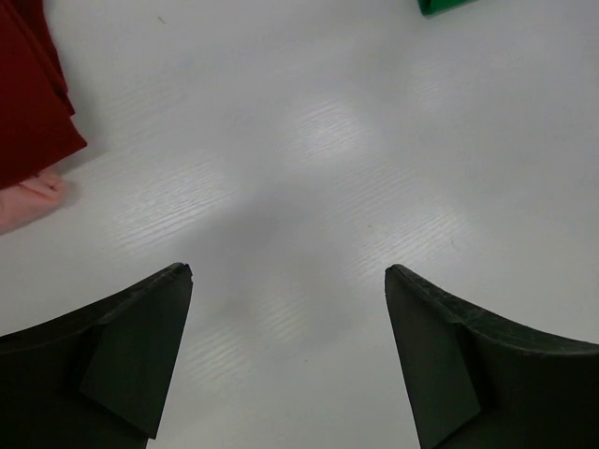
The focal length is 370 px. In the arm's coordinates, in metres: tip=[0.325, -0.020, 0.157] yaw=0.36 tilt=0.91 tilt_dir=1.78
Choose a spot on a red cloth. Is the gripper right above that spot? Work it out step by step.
Red cloth: pixel (38, 133)
Going straight down, the gripper lands at: (258, 251)
Error right in the image ≈ -0.136 m
Error up in the image ≈ 0.076 m
Image right, in the arm's axes = (cos(yaw), sin(yaw)) = (cos(0.36), sin(0.36)) = (0.936, 0.352)
Image up, in the arm's axes = (-sin(yaw), cos(yaw)) = (-0.352, 0.936)
Move = error right × image right + error up × image up = -0.136 × (0.936, 0.352) + 0.076 × (-0.352, 0.936) = (-0.154, 0.023) m
Goal = tip + move = (0.325, -0.020) + (-0.154, 0.023) = (0.171, 0.003) m
Length of the move = √((-0.154)² + 0.023²) = 0.156 m
Lined up (within 0.02 m)? 0.156 ≥ 0.02, so no
